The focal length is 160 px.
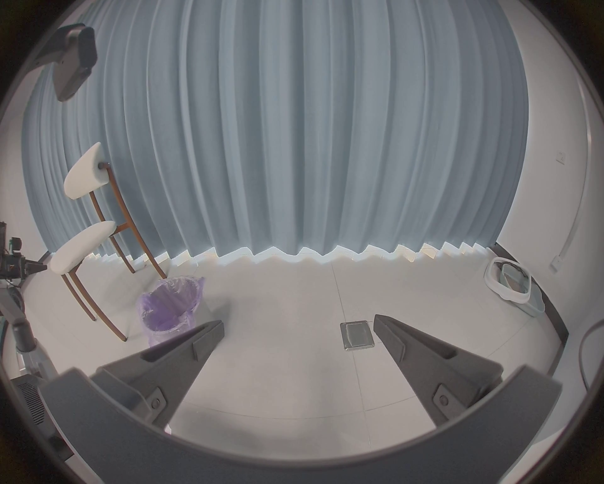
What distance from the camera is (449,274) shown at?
2.397 ft

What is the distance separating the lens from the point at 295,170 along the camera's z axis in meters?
0.669

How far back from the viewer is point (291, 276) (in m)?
0.829

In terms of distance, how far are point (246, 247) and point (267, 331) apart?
575 millimetres

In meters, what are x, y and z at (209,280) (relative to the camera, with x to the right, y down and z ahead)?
(-0.496, 0.207, 0.795)

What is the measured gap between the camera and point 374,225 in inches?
33.27

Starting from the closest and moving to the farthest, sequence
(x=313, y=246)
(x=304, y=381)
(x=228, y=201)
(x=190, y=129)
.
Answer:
(x=304, y=381) → (x=190, y=129) → (x=228, y=201) → (x=313, y=246)

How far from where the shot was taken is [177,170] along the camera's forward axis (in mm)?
646

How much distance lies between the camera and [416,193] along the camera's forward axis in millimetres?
685

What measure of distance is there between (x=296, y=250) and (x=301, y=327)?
0.438 metres

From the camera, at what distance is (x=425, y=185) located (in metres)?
0.648

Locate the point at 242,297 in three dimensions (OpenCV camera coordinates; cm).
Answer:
(-27.4, 26.1, 71.1)

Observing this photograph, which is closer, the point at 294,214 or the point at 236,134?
the point at 236,134

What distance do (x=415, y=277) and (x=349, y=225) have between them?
46.8 cm

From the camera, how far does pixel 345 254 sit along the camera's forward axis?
0.966 m

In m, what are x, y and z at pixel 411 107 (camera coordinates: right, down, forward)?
(0.454, -0.546, 0.462)

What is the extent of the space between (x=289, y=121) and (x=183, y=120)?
1.503ft

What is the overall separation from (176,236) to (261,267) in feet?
1.928

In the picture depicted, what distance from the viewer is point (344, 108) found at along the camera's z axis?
50.6 cm

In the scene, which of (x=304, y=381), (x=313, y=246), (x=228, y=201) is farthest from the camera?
(x=313, y=246)

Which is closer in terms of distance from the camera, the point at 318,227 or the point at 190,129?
the point at 190,129

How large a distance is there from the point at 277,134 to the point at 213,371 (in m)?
0.921

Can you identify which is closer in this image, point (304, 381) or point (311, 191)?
point (304, 381)
